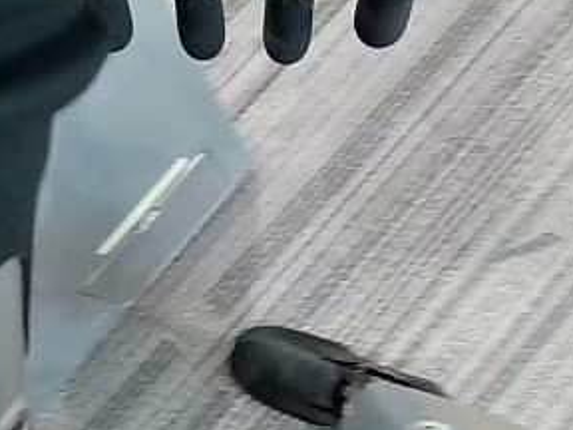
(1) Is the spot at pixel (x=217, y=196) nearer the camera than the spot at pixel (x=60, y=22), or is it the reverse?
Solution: The spot at pixel (x=60, y=22).
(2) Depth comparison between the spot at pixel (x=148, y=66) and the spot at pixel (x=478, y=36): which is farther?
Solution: The spot at pixel (x=478, y=36).
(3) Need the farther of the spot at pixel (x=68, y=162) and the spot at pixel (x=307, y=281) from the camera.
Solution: The spot at pixel (x=307, y=281).
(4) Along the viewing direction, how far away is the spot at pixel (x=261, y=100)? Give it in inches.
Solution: 23 inches.
